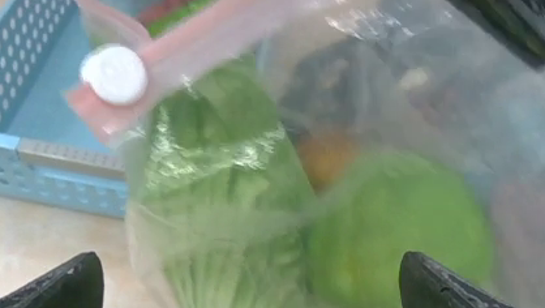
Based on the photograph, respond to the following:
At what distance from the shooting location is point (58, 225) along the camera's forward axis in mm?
421

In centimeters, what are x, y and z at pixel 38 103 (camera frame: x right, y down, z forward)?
(-20.4, -4.3, 49.1)

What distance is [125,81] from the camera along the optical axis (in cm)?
15.0

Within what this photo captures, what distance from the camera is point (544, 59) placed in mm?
131

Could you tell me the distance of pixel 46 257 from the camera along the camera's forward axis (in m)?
0.402

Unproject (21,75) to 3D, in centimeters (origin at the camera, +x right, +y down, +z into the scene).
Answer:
(-21.2, -6.6, 47.8)

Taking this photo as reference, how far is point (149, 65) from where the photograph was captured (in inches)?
6.06

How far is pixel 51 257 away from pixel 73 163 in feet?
0.292

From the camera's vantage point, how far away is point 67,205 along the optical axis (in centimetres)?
41.9

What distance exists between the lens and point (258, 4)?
144 mm

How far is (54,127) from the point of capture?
47.7cm

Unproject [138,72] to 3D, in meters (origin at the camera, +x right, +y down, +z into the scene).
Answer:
(-0.035, -0.021, 0.150)

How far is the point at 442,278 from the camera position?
0.401 feet
